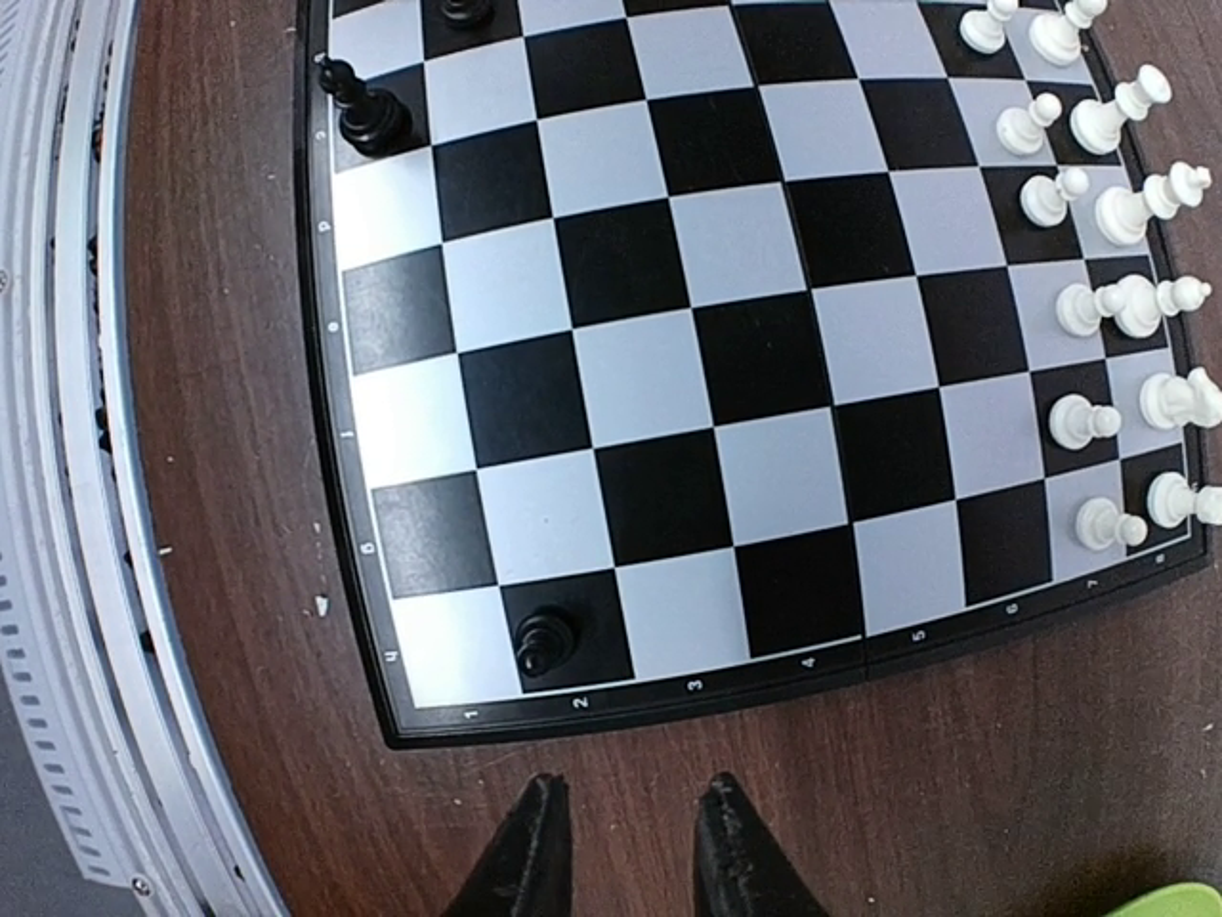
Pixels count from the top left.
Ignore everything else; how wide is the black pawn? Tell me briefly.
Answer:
Edge to edge, the black pawn spans 1.5 centimeters.
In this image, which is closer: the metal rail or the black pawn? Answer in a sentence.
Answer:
Between the metal rail and the black pawn, the one that comes first in depth is the black pawn.
